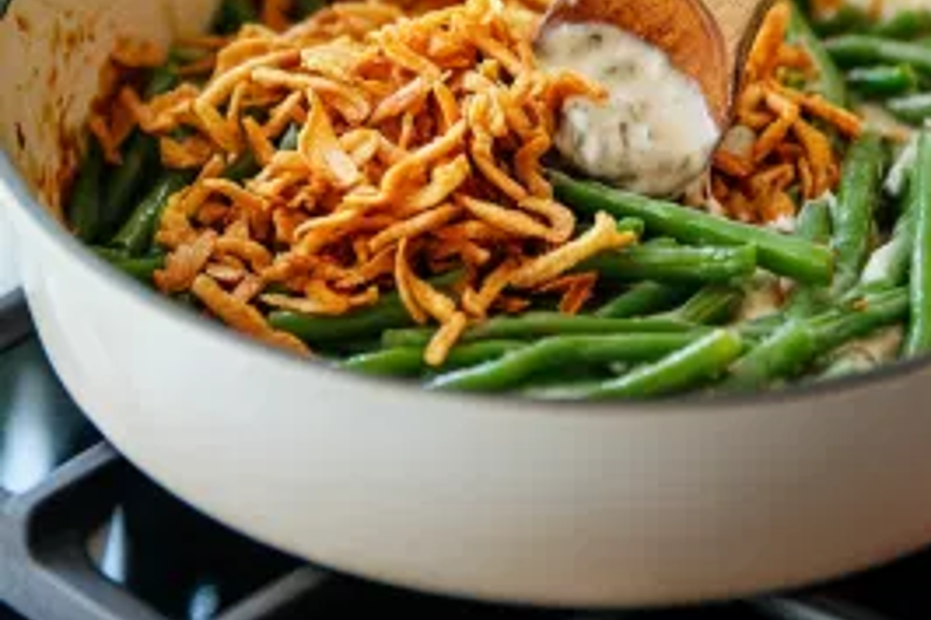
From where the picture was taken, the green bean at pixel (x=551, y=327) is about 93 cm away.
